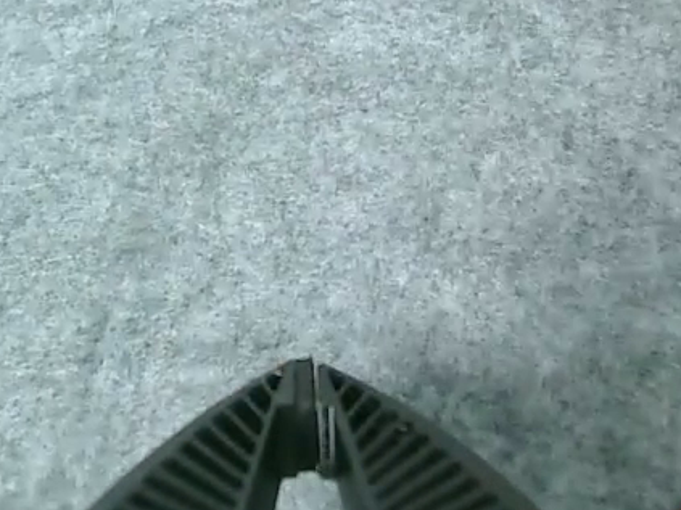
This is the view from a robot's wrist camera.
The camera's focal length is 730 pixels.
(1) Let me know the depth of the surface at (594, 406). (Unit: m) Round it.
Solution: 0.17
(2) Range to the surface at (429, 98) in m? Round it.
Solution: 0.21
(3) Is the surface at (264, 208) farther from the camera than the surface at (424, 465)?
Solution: Yes.
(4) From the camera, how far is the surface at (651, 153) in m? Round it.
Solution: 0.20
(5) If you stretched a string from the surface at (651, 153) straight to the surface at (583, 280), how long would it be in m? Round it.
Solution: 0.04
